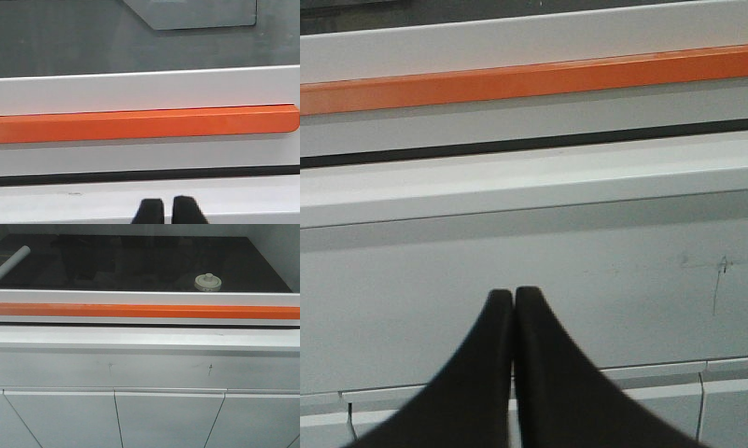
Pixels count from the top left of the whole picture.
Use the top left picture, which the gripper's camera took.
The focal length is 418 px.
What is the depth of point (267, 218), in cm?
38.4
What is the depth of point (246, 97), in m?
0.424
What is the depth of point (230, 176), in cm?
45.1
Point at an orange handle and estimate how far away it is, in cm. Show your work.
Pixel: (95, 126)
Opposite edges: (97, 112), (98, 139)
Size in pixels = √((98 − 97)² + (139 − 112)²) = 27 px
True size ≈ 2.8 cm
Depth = focal length × true size ÷ size in pixels = 418 × 2.8 ÷ 27 = 43.3 cm
